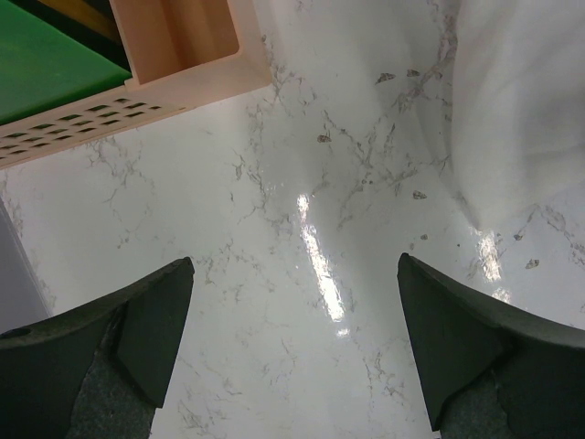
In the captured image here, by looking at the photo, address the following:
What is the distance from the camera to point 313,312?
0.30 metres

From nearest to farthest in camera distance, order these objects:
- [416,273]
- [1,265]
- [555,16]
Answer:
[416,273], [555,16], [1,265]

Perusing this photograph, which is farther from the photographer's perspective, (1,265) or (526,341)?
(1,265)

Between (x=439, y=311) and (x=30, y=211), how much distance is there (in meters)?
0.35

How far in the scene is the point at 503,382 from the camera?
0.241ft

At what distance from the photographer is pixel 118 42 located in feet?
0.65

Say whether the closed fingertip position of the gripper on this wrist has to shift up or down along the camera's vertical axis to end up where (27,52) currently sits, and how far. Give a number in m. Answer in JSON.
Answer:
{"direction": "up", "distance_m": 0.088}

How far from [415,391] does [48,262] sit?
0.35 m

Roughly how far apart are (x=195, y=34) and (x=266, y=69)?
0.07m

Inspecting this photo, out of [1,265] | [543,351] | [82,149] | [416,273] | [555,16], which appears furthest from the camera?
[1,265]

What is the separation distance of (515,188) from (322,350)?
202 mm

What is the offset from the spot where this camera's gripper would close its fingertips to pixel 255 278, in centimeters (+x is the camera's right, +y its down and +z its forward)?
(-3.4, 3.0, 15.6)

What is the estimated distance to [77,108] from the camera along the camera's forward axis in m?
0.21

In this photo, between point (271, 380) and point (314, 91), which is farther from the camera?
point (271, 380)

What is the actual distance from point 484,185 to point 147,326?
254 mm

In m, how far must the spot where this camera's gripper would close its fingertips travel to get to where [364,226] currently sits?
0.15

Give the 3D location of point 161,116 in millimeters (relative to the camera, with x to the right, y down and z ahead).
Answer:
(-108, -82, 282)

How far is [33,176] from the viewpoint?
0.31 m

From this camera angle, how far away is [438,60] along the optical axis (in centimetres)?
25.7

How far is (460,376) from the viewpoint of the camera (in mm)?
93

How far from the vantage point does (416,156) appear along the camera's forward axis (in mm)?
272

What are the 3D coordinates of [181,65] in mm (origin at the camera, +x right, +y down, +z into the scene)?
(-86, -115, 264)

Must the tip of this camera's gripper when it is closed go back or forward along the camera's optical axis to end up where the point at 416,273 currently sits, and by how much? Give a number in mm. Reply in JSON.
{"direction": "back", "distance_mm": 23}

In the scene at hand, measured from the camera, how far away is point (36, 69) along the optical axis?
0.16 metres

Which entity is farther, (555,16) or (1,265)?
(1,265)

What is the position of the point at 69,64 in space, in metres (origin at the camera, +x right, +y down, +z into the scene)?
(-0.106, -0.072, 0.164)

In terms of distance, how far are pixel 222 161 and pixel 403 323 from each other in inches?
7.88
